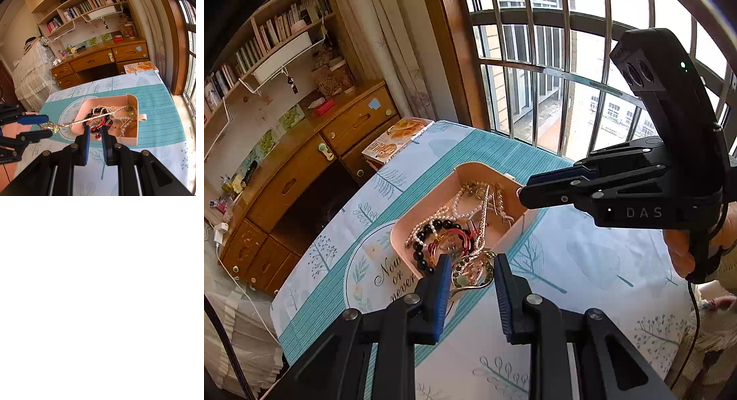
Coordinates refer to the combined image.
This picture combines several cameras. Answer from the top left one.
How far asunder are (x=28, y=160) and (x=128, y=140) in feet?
1.358

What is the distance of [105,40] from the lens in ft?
3.857

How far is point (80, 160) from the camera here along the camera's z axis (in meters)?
0.063

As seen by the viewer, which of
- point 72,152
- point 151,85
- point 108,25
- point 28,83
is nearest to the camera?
point 72,152

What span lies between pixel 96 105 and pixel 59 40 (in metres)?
1.476

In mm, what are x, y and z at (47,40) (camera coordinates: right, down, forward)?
(-701, -826, 979)

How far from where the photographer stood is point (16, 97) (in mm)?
1785

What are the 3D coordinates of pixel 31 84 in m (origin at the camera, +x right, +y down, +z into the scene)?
(-1.085, -0.245, 1.231)

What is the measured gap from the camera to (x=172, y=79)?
57.7 cm

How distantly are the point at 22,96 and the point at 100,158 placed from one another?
224.7 cm

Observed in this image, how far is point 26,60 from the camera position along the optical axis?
116.3cm

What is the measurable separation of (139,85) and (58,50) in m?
1.368

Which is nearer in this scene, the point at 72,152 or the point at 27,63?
the point at 72,152

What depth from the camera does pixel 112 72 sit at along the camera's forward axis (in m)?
1.286

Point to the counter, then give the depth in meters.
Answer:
[162,105], 0.234 meters

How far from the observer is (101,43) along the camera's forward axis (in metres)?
1.058

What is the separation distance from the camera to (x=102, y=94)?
381 millimetres

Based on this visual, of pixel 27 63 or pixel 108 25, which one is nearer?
pixel 108 25
